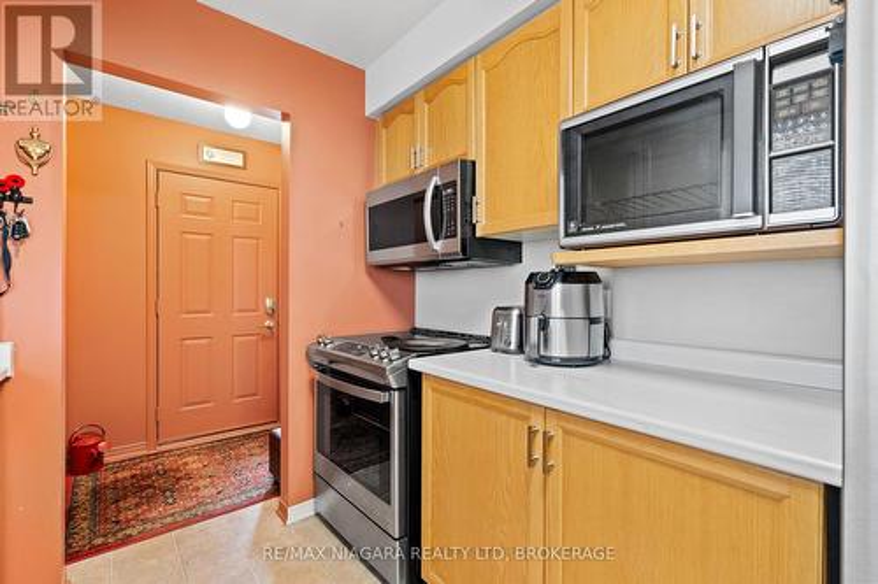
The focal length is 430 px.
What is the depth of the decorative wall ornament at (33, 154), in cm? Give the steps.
Edge pixels: (21, 137), (45, 166)
Actual span ≈ 12.7 cm
Apparent span = √((45 - 21)² + (166 - 137)²) = 38 px
Distance from the camera = focal length × actual span / apparent span = 430 × 12.7 / 38 = 143.7 cm
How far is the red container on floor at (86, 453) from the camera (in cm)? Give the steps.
Edge pixels: (86, 424), (86, 475)
Actual span ≈ 29.2 cm
Apparent span = 475 - 424 = 51 px
Distance from the camera = focal length × actual span / apparent span = 430 × 29.2 / 51 = 246.2 cm
